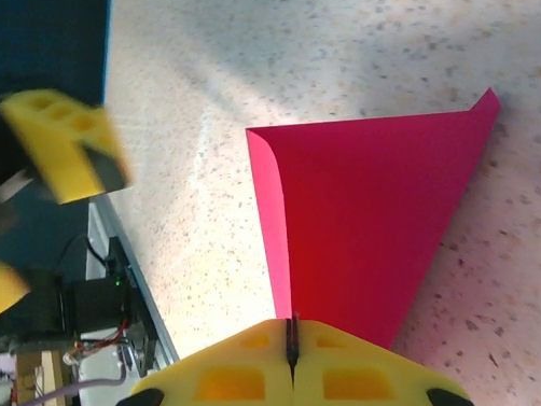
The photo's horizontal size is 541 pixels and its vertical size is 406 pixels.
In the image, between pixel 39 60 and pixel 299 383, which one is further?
pixel 39 60

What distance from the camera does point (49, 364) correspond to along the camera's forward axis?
162.1 centimetres

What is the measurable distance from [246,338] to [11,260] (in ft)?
2.733

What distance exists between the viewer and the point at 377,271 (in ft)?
0.415

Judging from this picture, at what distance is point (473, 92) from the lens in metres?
0.134

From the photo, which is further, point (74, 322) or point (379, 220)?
point (74, 322)

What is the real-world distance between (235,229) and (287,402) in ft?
0.751

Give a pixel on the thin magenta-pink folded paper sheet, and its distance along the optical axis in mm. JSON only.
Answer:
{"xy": [373, 214], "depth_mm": 120}

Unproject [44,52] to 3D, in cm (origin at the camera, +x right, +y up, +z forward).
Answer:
(-34.5, 23.1, 64.7)

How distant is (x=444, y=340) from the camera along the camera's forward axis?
0.492 feet

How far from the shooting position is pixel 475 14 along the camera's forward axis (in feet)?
0.432

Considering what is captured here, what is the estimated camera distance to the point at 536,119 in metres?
0.118

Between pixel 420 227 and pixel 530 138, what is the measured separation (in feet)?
0.136

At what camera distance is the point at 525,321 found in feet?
0.409

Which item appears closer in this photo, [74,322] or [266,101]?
[266,101]

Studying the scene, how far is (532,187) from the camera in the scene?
0.120 m

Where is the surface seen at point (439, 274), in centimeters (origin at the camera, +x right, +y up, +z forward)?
(6.1, -2.6, 15.0)

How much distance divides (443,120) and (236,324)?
8.41 inches
